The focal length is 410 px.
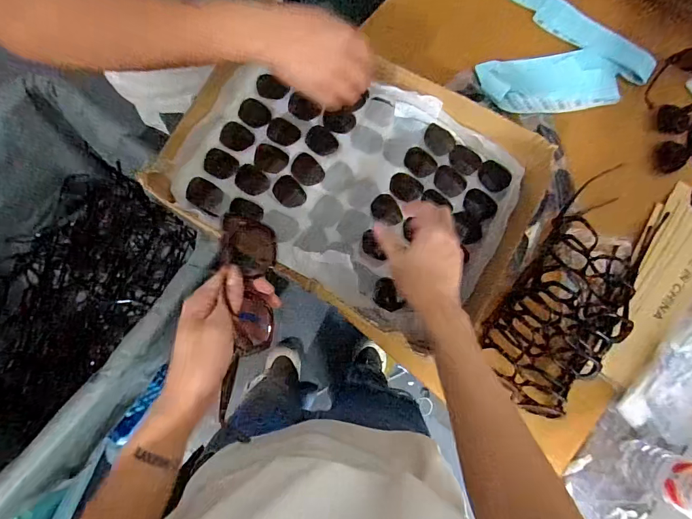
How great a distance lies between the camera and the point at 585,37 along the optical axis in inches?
26.37

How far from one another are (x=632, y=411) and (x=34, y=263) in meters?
1.160

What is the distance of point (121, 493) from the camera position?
1.024ft

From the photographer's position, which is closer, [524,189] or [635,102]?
[524,189]

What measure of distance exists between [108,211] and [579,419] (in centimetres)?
100.0

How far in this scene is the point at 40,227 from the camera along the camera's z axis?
34.58 inches

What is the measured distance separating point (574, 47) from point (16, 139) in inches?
39.61

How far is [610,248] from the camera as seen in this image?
0.627 m

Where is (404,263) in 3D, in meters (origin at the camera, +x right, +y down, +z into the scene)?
(0.063, 0.005, 0.444)

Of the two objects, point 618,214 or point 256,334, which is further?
point 618,214

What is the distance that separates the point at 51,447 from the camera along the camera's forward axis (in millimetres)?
615

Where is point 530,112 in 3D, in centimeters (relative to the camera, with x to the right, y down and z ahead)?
(29.3, -23.3, 65.2)

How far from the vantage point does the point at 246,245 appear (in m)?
0.370

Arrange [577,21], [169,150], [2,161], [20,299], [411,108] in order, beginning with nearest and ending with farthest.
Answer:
[169,150] → [411,108] → [577,21] → [2,161] → [20,299]

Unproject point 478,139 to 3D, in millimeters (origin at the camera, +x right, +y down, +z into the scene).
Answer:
(192, -174, 596)

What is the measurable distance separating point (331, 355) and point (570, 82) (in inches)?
38.72

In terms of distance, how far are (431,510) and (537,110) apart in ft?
1.950

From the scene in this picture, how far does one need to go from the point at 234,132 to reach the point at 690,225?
2.301 feet

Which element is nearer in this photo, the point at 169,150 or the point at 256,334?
the point at 256,334

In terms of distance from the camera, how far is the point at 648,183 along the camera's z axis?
646 millimetres

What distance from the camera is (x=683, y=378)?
58.9 centimetres

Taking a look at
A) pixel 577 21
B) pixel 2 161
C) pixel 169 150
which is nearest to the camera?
pixel 169 150

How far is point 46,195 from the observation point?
86.4 centimetres
